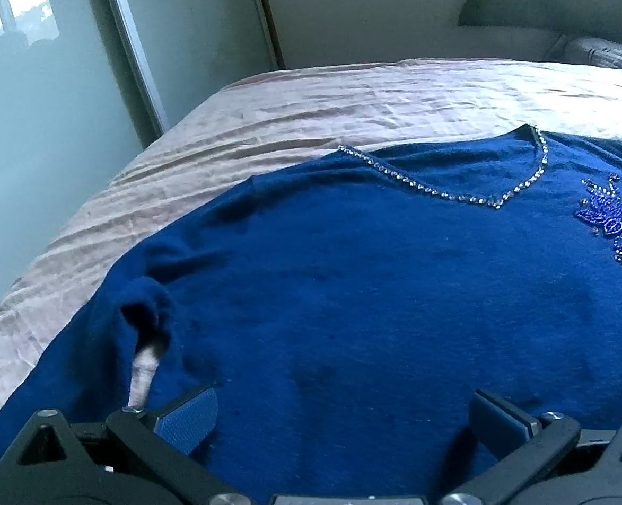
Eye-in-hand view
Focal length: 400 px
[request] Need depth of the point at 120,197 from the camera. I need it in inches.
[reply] 16.2 inches
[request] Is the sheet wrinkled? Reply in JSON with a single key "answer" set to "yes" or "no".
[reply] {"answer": "yes"}
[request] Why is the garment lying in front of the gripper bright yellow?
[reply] The garment is blue, not yellow.
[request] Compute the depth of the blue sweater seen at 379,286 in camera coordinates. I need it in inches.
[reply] 8.3 inches
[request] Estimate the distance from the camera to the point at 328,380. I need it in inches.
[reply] 6.6 inches
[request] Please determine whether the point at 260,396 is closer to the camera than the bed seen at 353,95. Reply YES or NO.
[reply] YES
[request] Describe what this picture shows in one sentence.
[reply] A blue long-sleeved top with a sparkly neckline and a beaded decoration lies spread out on a pale, wrinkled sheet, with two dark gripper fingers at the bottom of the view.
